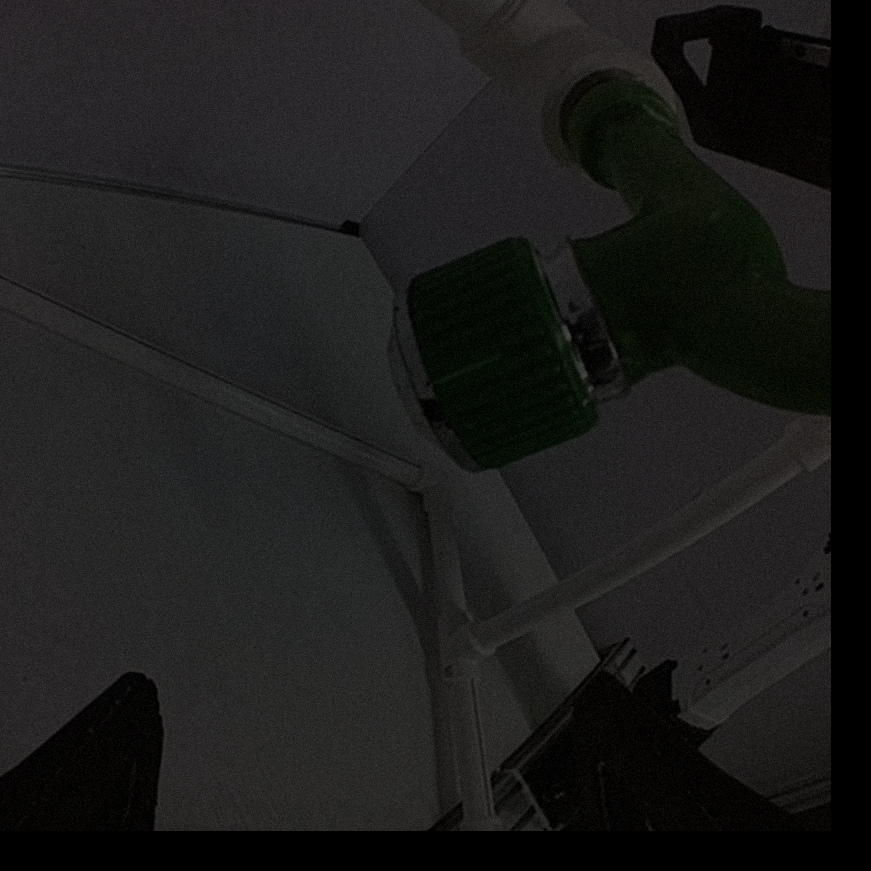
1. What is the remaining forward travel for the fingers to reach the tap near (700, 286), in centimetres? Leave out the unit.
1.8
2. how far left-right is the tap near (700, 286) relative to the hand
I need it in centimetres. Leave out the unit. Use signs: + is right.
+5.0
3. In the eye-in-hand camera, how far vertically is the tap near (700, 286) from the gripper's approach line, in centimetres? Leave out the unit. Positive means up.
+6.9
